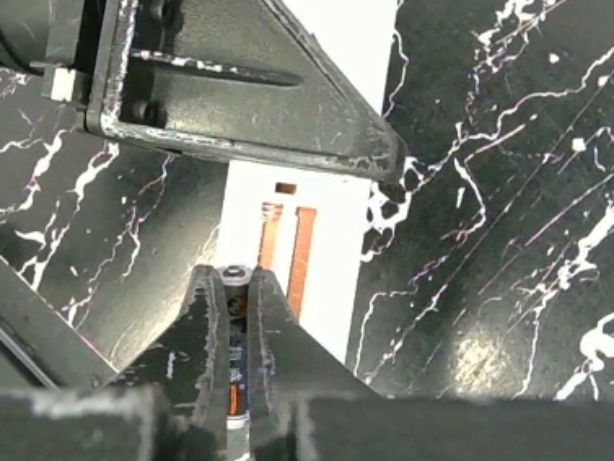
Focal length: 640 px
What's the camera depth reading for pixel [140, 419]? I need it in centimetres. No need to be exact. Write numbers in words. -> Four centimetres.
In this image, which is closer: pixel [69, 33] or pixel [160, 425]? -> Pixel [160, 425].
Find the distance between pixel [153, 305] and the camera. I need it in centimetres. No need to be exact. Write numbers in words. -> Thirty-seven centimetres.
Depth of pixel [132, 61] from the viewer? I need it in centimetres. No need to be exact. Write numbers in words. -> Eighteen centimetres.
